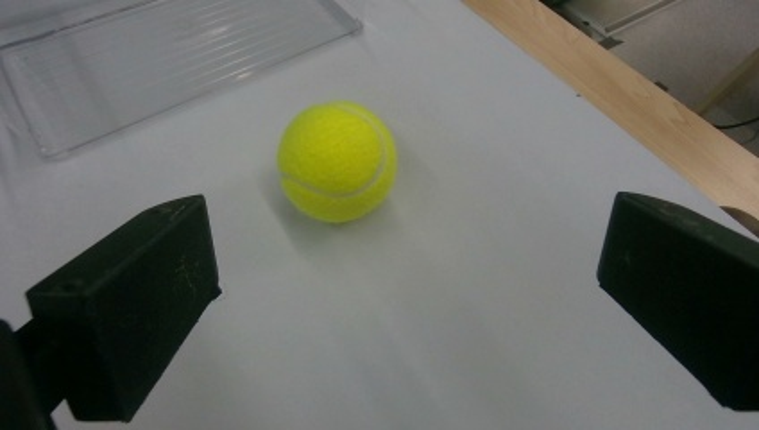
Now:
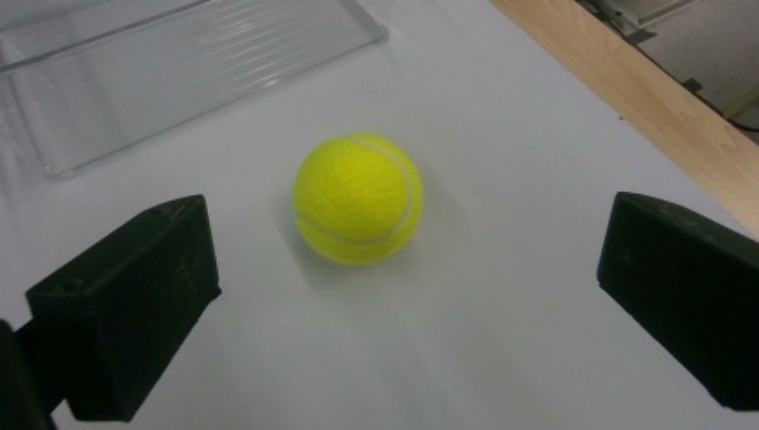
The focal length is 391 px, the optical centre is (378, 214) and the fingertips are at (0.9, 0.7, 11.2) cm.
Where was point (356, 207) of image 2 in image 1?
[334, 160]
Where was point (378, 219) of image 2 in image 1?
[355, 172]
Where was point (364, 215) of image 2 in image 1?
[342, 168]
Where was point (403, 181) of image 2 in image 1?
[377, 139]
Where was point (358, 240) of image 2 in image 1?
[338, 193]
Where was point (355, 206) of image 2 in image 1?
[333, 160]
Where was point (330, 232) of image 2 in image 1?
[311, 186]
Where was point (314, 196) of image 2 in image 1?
[296, 153]
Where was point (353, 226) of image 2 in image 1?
[332, 179]
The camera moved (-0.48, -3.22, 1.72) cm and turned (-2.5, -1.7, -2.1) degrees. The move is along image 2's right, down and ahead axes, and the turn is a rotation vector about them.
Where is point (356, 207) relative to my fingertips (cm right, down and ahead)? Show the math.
Match in image 1: (334, 160)
Lens distortion: small
With the camera's turn undone = (334, 160) rotated by (2.5, 1.7, 2.1) degrees = (348, 141)
Parallax in y = 141 - 207 = -66 px
Pixels from centre = 141 - 214 = -73 px
Depth = (focal length * move down - pixels from centre * move ahead) / parallax = (391 * (-3.22) - (-73) * 1.72) / (-66) = (-1259.02 - (-125.56)) / (-66) = -1133.46 / (-66) = 17.2 cm
Right of the camera = (x - centre x) * depth / focal length = (356 - 378) * 17.2 / 391 = -1.0 cm
Down from the camera = (y - centre y) * depth / focal length = (207 - 214) * 17.2 / 391 = -0.3 cm
Offset = (right, down, depth) - fingertips = (-1.0, -0.3, 17.2) - (0.9, 0.7, 11.2) = (-1.9, -1.0, 6.0) cm
Is that point where the fingertips would close? no
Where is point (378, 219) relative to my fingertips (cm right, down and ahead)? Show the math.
Match in image 1: (355, 172)
Lens distortion: small
With the camera's turn undone = (355, 172) rotated by (2.5, 1.7, 2.1) degrees = (368, 154)
Parallax in y = 154 - 219 = -65 px
Pixels from centre = 154 - 214 = -60 px
Depth = (focal length * move down - pixels from centre * move ahead) / parallax = (391 * (-3.22) - (-60) * 1.72) / (-65) = (-1259.02 - (-103.2)) / (-65) = -1155.82 / (-65) = 17.8 cm
Right of the camera = (x - centre x) * depth / focal length = (378 - 378) * 17.8 / 391 = 0.0 cm
Down from the camera = (y - centre y) * depth / focal length = (219 - 214) * 17.8 / 391 = 0.2 cm
Offset = (right, down, depth) - fingertips = (0.0, 0.2, 17.8) - (0.9, 0.7, 11.2) = (-0.9, -0.5, 6.6) cm
Is that point where the fingertips would close? no
